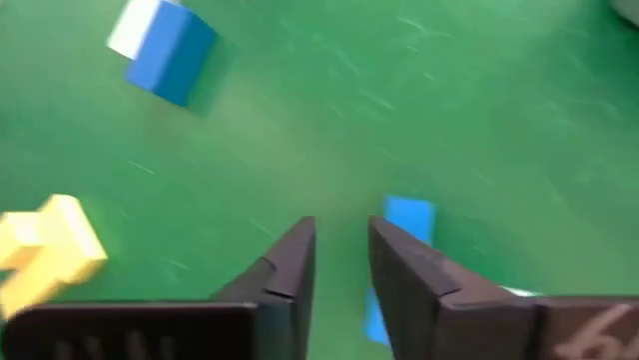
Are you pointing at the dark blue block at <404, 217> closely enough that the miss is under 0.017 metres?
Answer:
nope
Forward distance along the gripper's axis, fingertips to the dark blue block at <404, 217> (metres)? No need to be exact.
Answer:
0.06 metres
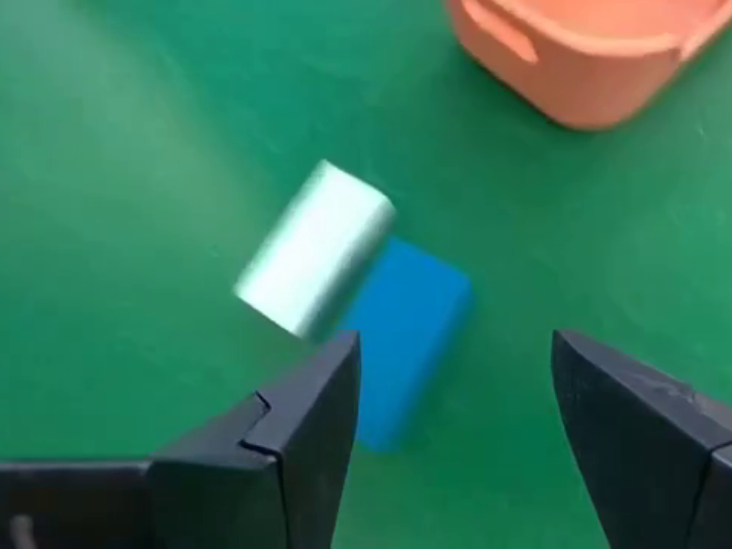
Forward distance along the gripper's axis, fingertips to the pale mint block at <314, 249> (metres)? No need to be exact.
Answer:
0.08 metres
